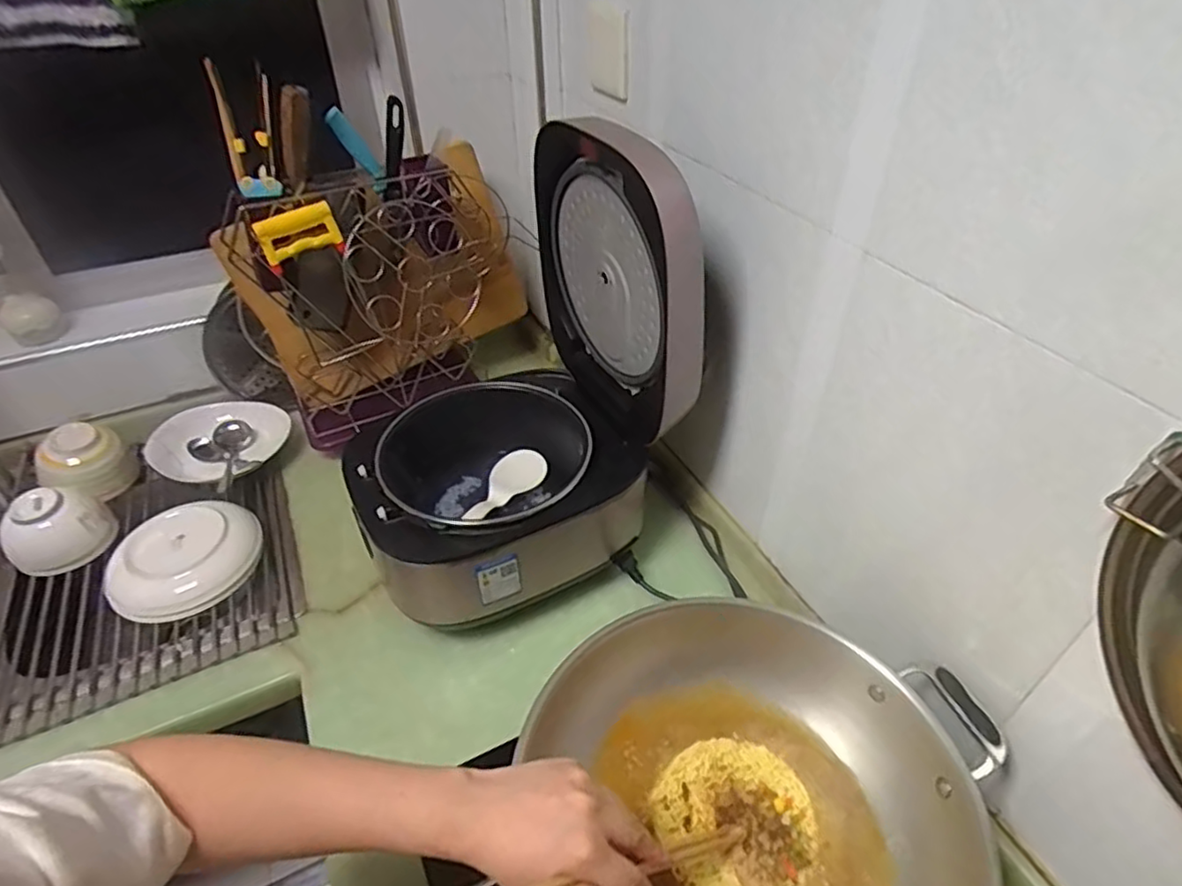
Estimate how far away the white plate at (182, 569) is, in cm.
83.2
